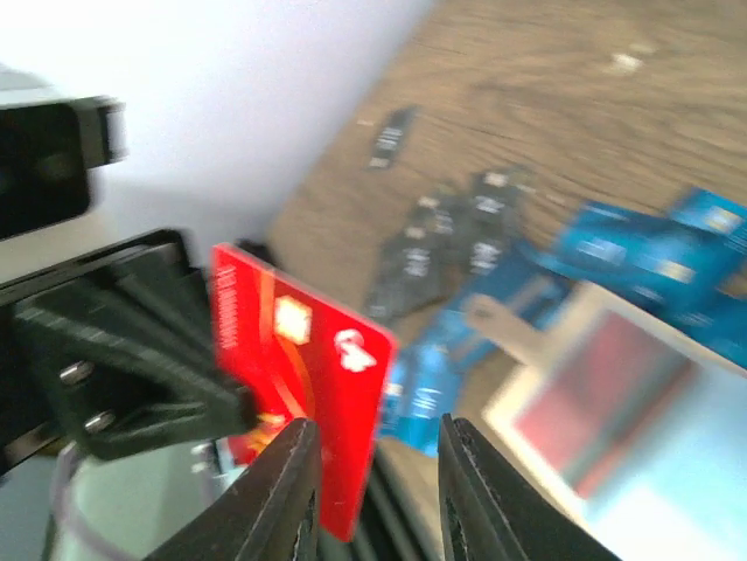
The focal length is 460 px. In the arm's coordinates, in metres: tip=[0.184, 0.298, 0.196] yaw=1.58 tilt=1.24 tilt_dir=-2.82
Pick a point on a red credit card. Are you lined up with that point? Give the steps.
Red credit card: pixel (315, 361)
Spot straight below the gripper: (647, 549)
Error right in the image: about -0.014 m
Error up in the image: about 0.021 m
Image right, in the arm's axes = (cos(yaw), sin(yaw)) = (cos(1.58), sin(1.58)) = (-0.009, 1.000)
Image up, in the arm's axes = (-sin(yaw), cos(yaw)) = (-1.000, -0.009)
Move = error right * image right + error up * image up = -0.014 * (-0.009, 1.000) + 0.021 * (-1.000, -0.009) = (-0.021, -0.014) m
New position = tip + move = (0.184, 0.298) + (-0.021, -0.014) = (0.163, 0.284) m
Length of the move = sqrt((-0.021)^2 + (-0.014)^2) = 0.025 m
Lined up (within 0.02 m)? 0.025 >= 0.02, so no
